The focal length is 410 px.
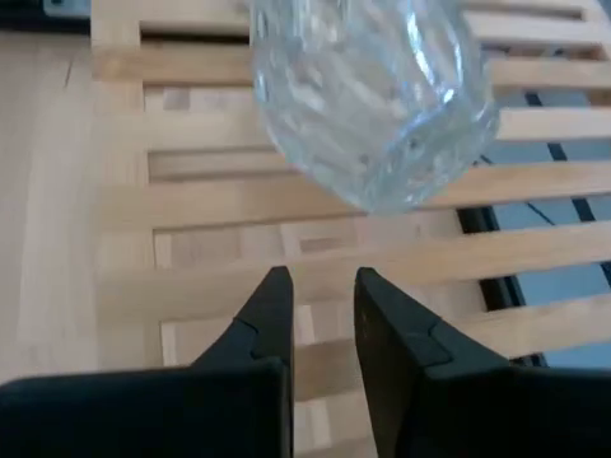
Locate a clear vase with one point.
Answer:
[368, 88]

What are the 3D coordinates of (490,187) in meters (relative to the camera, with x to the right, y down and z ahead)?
(0.072, -0.016, 0.165)

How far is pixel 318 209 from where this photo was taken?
0.448ft

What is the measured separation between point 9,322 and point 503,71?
0.998 feet

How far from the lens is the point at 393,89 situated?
10.9 centimetres

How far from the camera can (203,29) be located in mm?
154

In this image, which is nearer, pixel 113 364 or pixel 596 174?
pixel 113 364

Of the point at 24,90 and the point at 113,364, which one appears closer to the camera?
the point at 113,364

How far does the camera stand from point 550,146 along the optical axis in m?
0.19

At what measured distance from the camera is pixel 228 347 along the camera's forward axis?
6.3 cm

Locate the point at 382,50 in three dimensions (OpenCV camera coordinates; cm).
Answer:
(2.0, -4.8, 11.0)

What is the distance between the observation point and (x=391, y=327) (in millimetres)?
76

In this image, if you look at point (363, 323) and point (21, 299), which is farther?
point (21, 299)

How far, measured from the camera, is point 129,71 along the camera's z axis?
0.14 meters

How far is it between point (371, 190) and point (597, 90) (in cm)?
17.3

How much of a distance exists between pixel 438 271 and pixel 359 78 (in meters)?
0.07

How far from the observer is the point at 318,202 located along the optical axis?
0.14 m

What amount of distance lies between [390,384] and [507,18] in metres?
0.21
